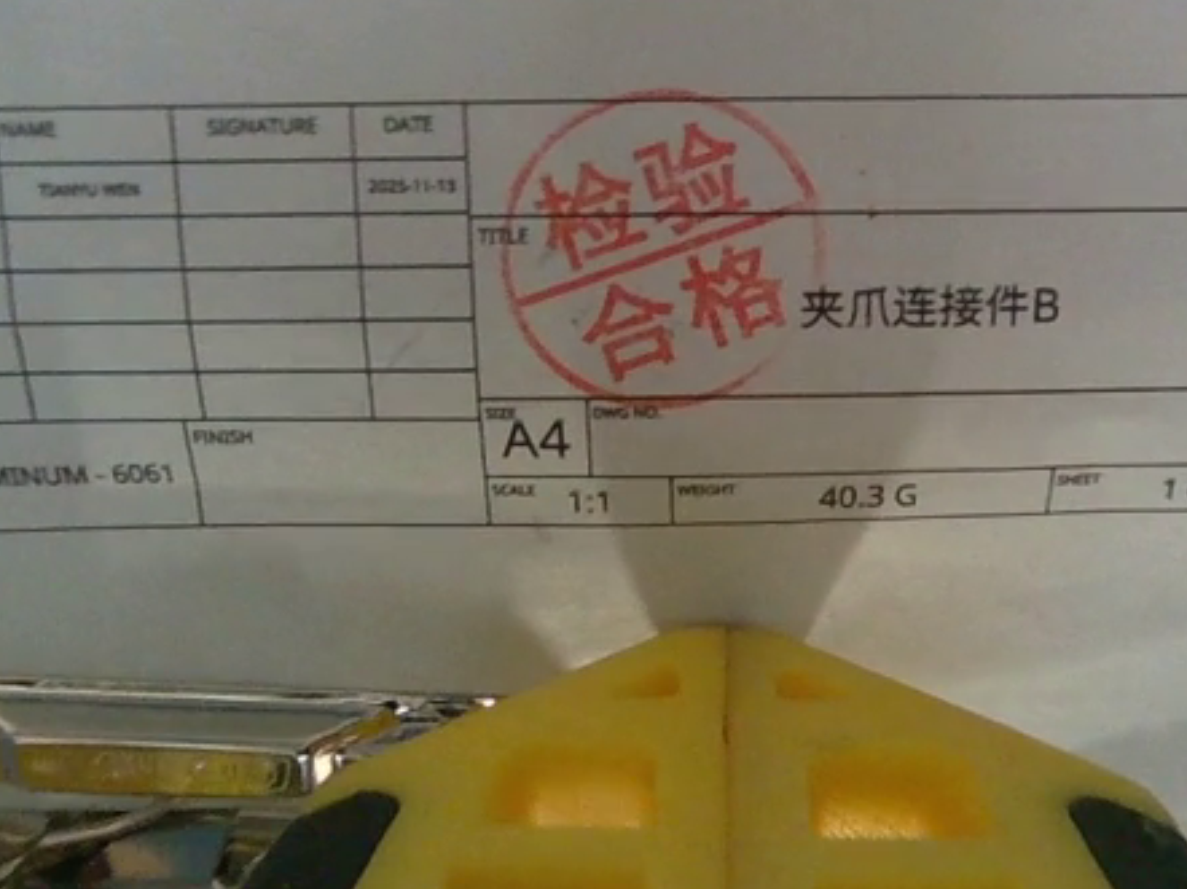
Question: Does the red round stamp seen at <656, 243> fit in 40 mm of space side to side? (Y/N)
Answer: Y

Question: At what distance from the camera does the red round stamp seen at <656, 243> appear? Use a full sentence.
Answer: From the viewpoint of this photo, the red round stamp seen at <656, 243> is 80 mm away.

